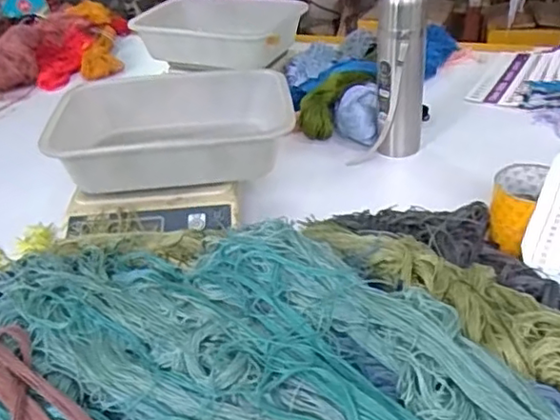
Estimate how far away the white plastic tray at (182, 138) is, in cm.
73.8
